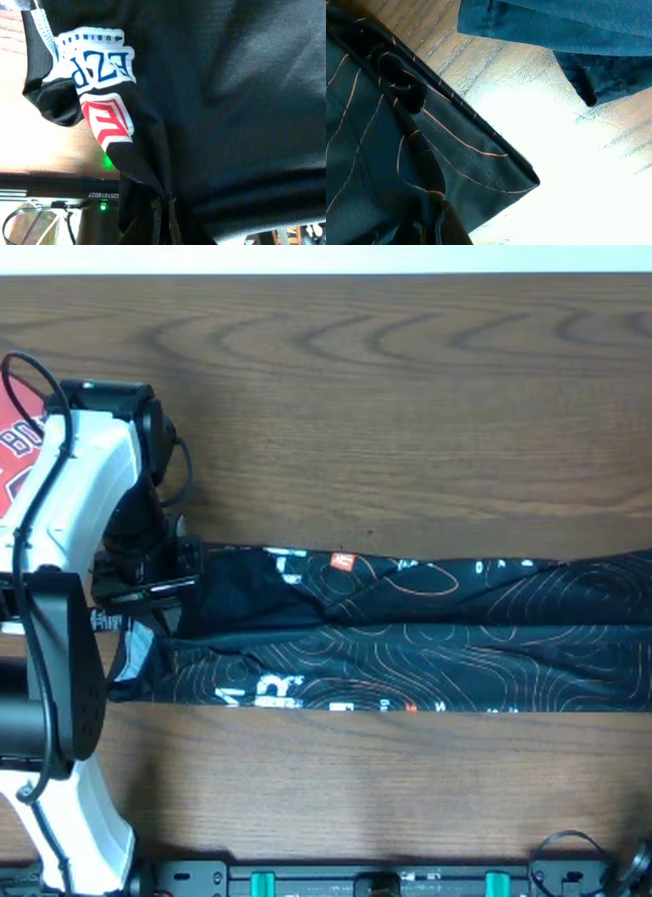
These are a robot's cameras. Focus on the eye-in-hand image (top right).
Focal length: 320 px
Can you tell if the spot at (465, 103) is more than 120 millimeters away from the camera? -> Yes.
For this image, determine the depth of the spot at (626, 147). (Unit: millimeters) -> About 191 millimeters.
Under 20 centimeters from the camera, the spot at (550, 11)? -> Yes.
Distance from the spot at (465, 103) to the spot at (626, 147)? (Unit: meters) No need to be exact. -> About 0.09 meters.
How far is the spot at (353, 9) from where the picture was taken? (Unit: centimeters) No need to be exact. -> About 14 centimeters.
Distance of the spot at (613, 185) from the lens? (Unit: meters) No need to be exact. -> About 0.20 meters.
